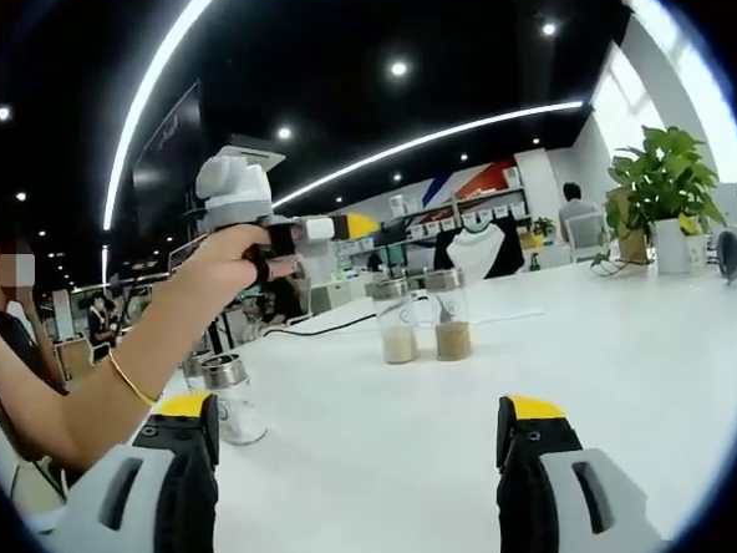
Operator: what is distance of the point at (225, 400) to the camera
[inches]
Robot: Somewhere near 8.2 in.
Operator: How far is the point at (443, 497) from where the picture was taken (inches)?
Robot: I'd estimate 4.5 in.
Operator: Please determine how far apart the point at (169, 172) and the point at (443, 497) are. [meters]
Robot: My estimate is 0.989 m.
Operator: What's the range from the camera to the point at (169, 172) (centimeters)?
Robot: 62.9 cm from the camera.
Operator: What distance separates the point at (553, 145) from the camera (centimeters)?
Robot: I'd say 363.8 cm.
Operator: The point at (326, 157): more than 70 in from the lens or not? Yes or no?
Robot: Yes
